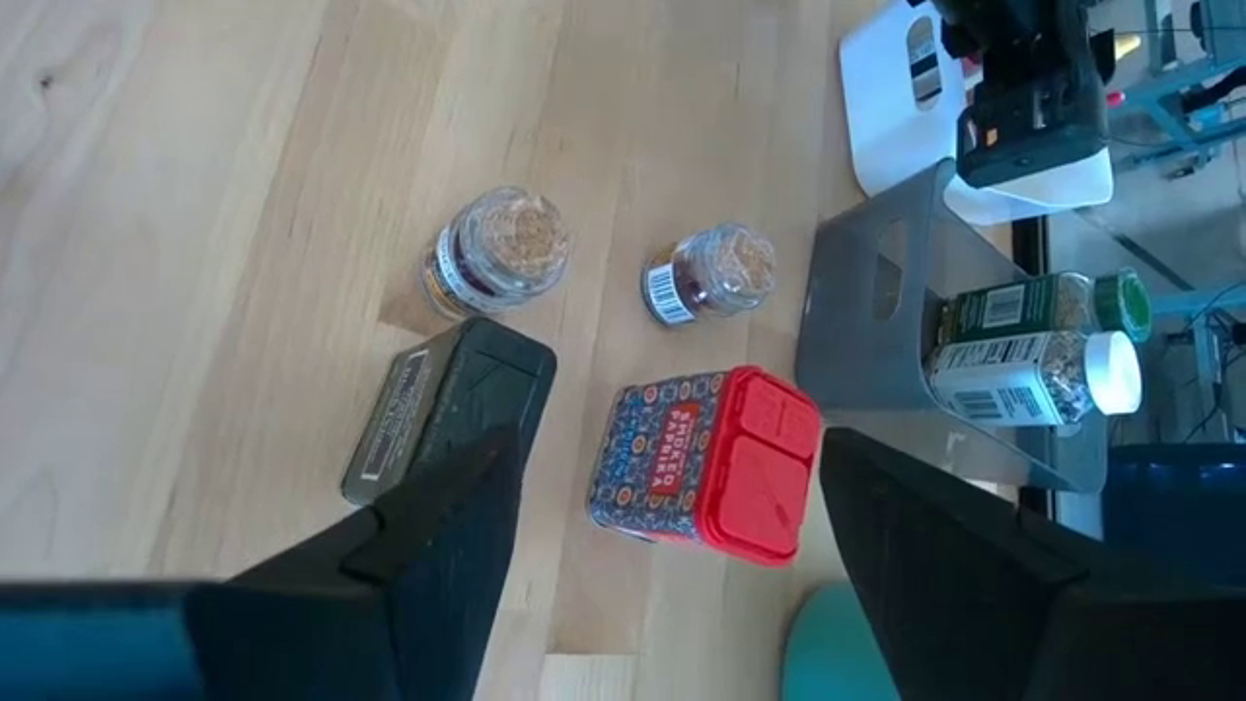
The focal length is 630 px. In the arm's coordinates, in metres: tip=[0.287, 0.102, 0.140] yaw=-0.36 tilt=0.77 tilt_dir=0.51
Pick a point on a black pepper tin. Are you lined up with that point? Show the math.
Black pepper tin: pixel (421, 421)
Spot straight below the gripper: (431, 465)
Error right in the image ≈ -0.023 m
Error up in the image ≈ 0.011 m
Image right, in the arm's axes = (cos(yaw), sin(yaw)) = (cos(-0.36), sin(-0.36)) = (0.936, -0.352)
Image up, in the arm's axes = (-sin(yaw), cos(yaw)) = (0.352, 0.936)
Move = error right × image right + error up × image up = -0.023 × (0.936, -0.352) + 0.011 × (0.352, 0.936) = (-0.018, 0.018) m
Goal = tip + move = (0.287, 0.102) + (-0.018, 0.018) = (0.269, 0.120) m
Length of the move = √((-0.018)² + 0.018²) = 0.025 m
Lined up (within 0.02 m)? 0.025 ≥ 0.02, so no
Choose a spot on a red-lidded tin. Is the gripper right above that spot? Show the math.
Red-lidded tin: pixel (701, 458)
Spot straight below the gripper: (431, 465)
Error right in the image ≈ 0.078 m
Error up in the image ≈ 0.003 m
Image right, in the arm's axes = (cos(yaw), sin(yaw)) = (cos(-0.36), sin(-0.36)) = (0.936, -0.352)
Image up, in the arm's axes = (-sin(yaw), cos(yaw)) = (0.352, 0.936)
Move = error right × image right + error up × image up = 0.078 × (0.936, -0.352) + 0.003 × (0.352, 0.936) = (0.074, -0.025) m
Goal = tip + move = (0.287, 0.102) + (0.074, -0.025) = (0.361, 0.077) m
Length of the move = √(0.074² + (-0.025)²) = 0.078 m
Lined up (within 0.02 m)? 0.078 ≥ 0.02, so no
